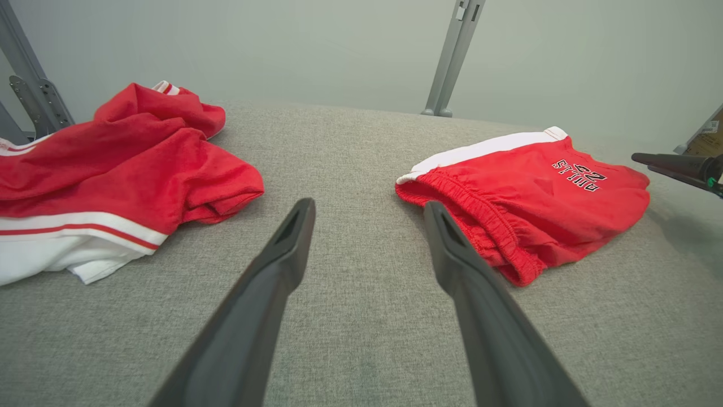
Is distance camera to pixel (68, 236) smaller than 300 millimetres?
Yes.
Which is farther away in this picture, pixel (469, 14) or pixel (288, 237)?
Pixel (469, 14).
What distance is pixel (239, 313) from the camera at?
Approximately 62 millimetres.
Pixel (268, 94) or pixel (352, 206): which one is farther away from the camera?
Pixel (268, 94).
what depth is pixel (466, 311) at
Approximately 69 millimetres.
